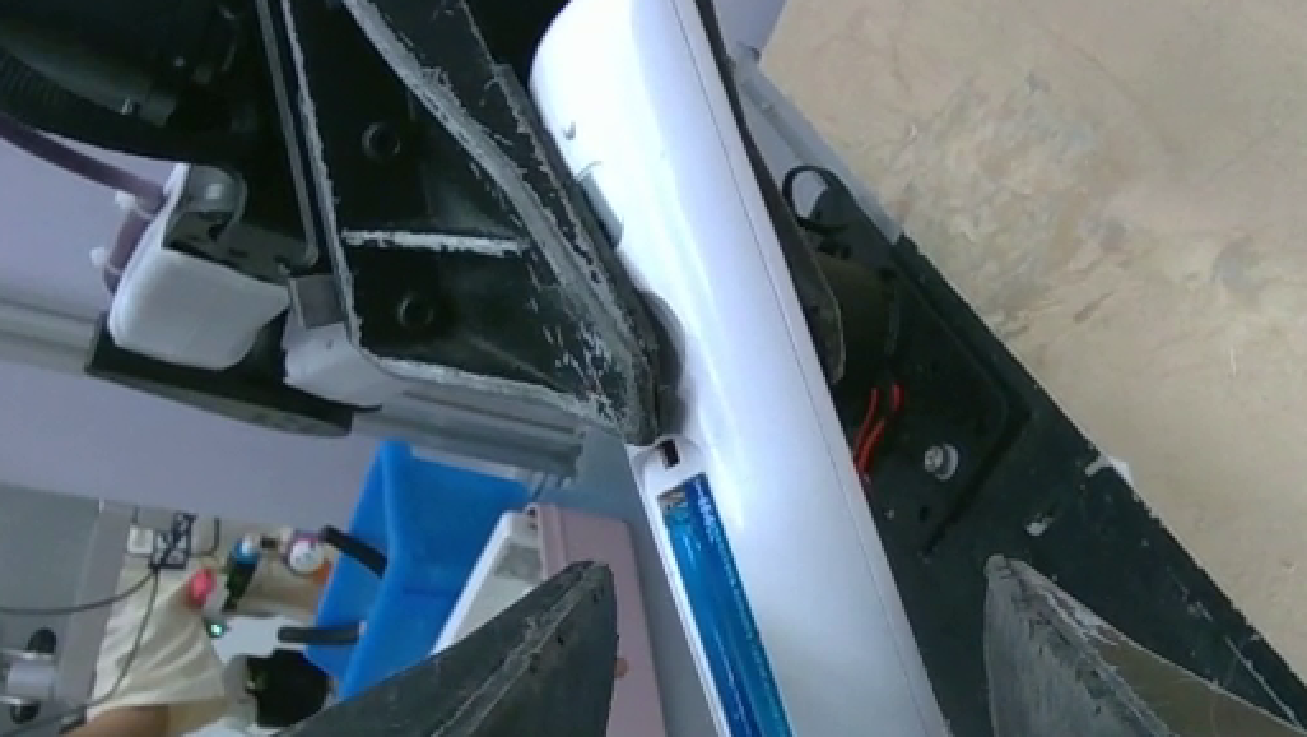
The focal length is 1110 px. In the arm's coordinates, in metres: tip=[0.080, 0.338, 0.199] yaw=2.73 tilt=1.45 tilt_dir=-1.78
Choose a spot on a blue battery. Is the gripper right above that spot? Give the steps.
Blue battery: at (732, 633)
Spot straight below the gripper: (793, 590)
Gap right in the picture ≈ -0.011 m
Gap up in the picture ≈ -0.004 m
Picture right, in the arm's axes = (cos(yaw), sin(yaw)) = (cos(2.73), sin(2.73)) = (-0.916, 0.400)
Picture up, in the arm's axes = (-sin(yaw), cos(yaw)) = (-0.400, -0.916)
Move = gap right × picture right + gap up × picture up = -0.011 × (-0.916, 0.400) + (-0.004) × (-0.400, -0.916) = (0.012, -0.001) m
Target = tip + move = (0.080, 0.338) + (0.012, -0.001) = (0.092, 0.337) m
Length of the move = √(0.012² + (-0.001)²) = 0.012 m
Lined up (within 0.02 m)? 0.012 < 0.02, so yes
